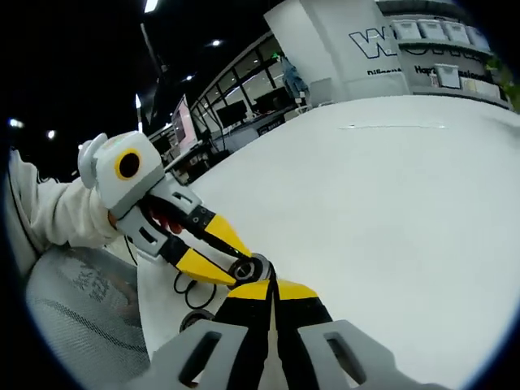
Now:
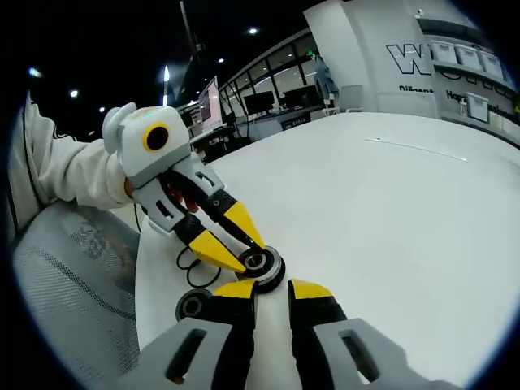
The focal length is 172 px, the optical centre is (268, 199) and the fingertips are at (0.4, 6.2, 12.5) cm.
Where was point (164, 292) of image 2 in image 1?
[166, 319]
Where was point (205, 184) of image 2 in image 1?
[184, 203]
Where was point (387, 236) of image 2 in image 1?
[373, 222]
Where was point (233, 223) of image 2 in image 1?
[215, 237]
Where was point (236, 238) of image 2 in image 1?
[222, 251]
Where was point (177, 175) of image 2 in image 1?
[156, 199]
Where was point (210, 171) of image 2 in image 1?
[186, 190]
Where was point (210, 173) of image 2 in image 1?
[186, 191]
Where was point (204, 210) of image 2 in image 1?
[187, 229]
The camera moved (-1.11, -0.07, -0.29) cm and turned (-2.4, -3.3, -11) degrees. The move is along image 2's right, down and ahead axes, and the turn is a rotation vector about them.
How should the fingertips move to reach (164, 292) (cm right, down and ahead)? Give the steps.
Match in image 1: (166, 319)
Lens distortion: too large to triangulate
Depth ≈ 14.7 cm
Right of the camera ≈ -11.8 cm
Down from the camera ≈ 10.6 cm
Offset = (right, down, depth) - fingertips = (-11.8, 10.6, 14.7) - (0.4, 6.2, 12.5) = (-12.2, 4.4, 2.2) cm
Between the fingers? no
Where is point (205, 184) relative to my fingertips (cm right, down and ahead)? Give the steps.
Match in image 1: (184, 203)
Lens distortion: too large to triangulate
Depth ≈ 14.4 cm
Right of the camera ≈ -5.5 cm
Down from the camera ≈ -1.3 cm
Offset = (right, down, depth) - fingertips = (-5.5, -1.3, 14.4) - (0.4, 6.2, 12.5) = (-5.9, -7.5, 1.9) cm
Between the fingers? no
